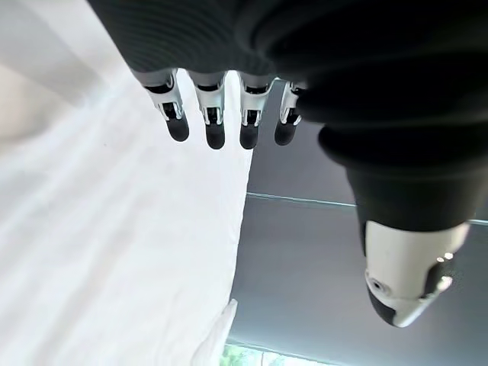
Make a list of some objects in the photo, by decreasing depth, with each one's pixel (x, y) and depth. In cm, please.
1. gray partition panel: [299, 287]; 107.5 cm
2. white cloth: [119, 237]; 26.6 cm

